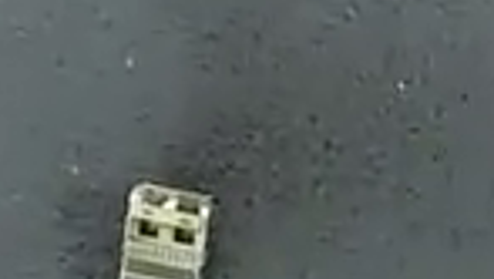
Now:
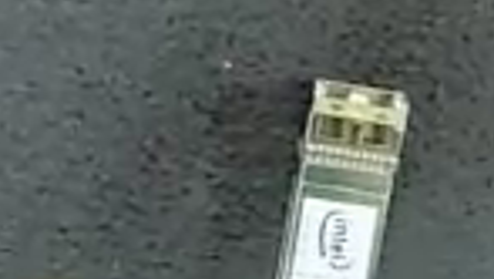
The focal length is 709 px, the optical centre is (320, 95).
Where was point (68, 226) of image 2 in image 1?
out of view
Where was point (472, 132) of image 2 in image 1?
[285, 233]
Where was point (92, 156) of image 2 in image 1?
out of view
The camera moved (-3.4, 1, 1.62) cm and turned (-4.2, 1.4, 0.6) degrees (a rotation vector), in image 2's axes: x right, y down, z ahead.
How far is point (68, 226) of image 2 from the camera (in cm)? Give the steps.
Match in image 1: out of view, so can't triangulate
Estimated depth ≈ 10.7 cm
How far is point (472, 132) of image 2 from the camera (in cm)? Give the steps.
Match in image 1: (285, 233)
Lens distortion: small
Without the rotation = (285, 233) rotated by (4.2, -1.4, -0.6) degrees = (269, 180)
Shift in x = 269 - 472 = -203 px
Pixels from centre = 269 - 320 = -51 px
Depth = (focal length * move right - pixels from centre * move ahead) / shift = (709 * (-3.4) - (-51) * 1.62) / (-203) = (-2410.6 - (-82.62)) / (-203) = -2327.98 / (-203) = 11.5 cm
